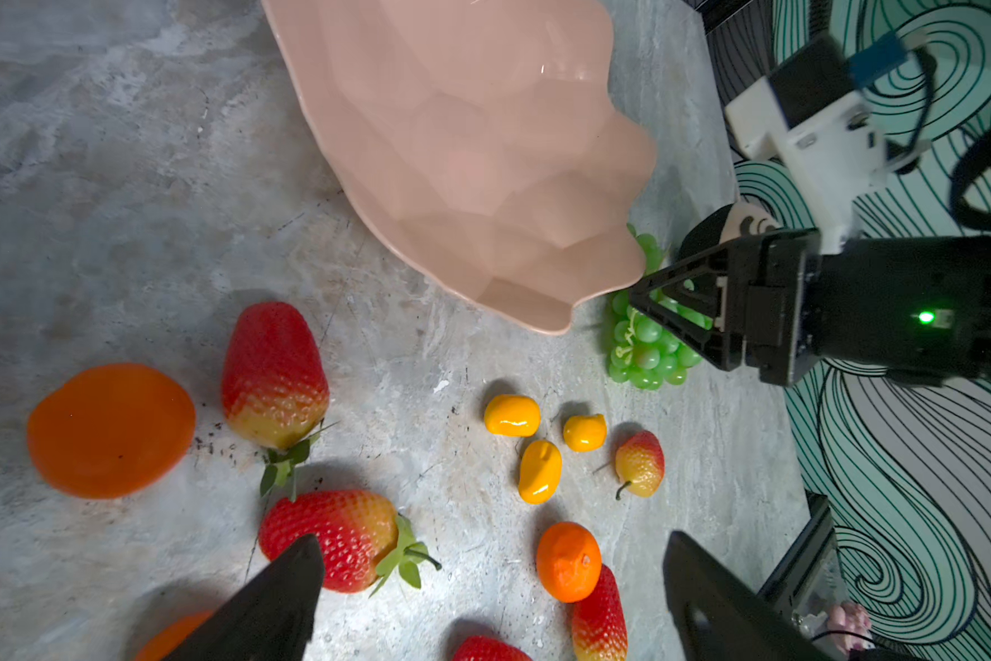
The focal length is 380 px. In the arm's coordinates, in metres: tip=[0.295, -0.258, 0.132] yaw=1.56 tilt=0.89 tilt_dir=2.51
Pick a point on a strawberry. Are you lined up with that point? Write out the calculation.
Strawberry: at (331, 539)
Spot straight below the gripper: (369, 490)
Offset right in the image ~ -0.017 m
Offset up in the image ~ -0.015 m
Image right, in the arm's axes = (cos(yaw), sin(yaw)) = (cos(1.56), sin(1.56)) = (0.011, 1.000)
Image up, in the arm's axes = (-sin(yaw), cos(yaw)) = (-1.000, 0.011)
Move = offset right * image right + offset up * image up = -0.017 * (0.011, 1.000) + (-0.015) * (-1.000, 0.011) = (0.015, -0.017) m
Target = tip + move = (0.295, -0.258) + (0.015, -0.017) = (0.310, -0.275) m
Distance to move = sqrt(0.015**2 + (-0.017)**2) = 0.023 m
Lined up (within 0.02 m)? 0.023 >= 0.02, so no
